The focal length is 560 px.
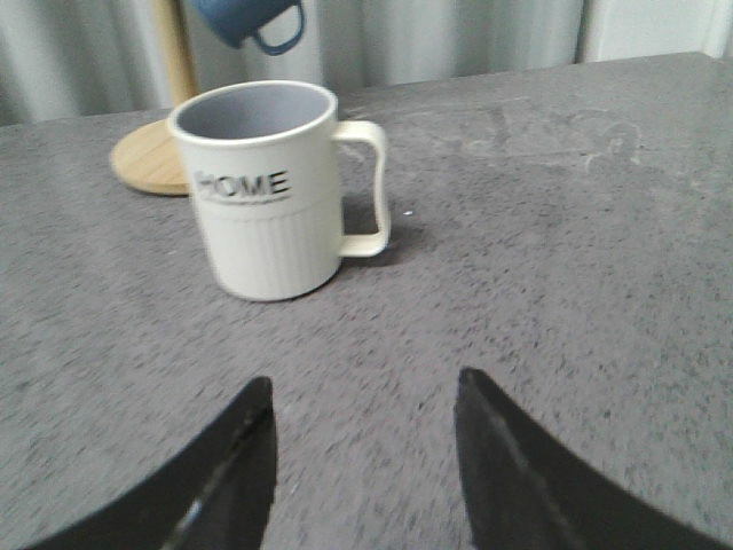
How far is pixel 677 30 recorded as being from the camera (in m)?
0.58

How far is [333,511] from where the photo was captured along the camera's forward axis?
8.24 inches

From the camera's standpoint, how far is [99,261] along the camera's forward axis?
0.35 meters

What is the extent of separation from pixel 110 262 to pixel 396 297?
182 mm

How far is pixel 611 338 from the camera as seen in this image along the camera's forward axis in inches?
10.68

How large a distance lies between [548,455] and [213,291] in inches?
10.49

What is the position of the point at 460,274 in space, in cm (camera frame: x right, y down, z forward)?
(5.6, 0.7, 32.0)

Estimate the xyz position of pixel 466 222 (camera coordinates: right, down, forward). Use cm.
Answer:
(6.7, -2.5, 36.2)

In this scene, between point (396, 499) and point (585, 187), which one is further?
point (585, 187)

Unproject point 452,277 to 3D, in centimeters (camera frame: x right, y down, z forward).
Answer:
(5.1, 0.9, 31.7)

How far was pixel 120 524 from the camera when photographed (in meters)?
0.07

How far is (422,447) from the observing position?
229 millimetres

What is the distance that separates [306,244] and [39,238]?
0.21 metres

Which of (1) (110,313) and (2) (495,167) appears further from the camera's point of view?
(2) (495,167)

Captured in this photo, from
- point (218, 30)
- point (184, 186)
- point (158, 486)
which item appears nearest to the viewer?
point (158, 486)

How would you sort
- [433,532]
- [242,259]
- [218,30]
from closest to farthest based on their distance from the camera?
[433,532], [242,259], [218,30]

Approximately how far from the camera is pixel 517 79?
56.8 centimetres

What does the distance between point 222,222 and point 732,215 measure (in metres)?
0.30

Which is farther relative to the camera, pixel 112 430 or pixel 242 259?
pixel 242 259

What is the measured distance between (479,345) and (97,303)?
0.694 feet

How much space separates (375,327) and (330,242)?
5.4cm

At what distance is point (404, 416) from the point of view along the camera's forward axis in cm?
24.2

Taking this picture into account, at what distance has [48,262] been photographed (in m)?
0.36
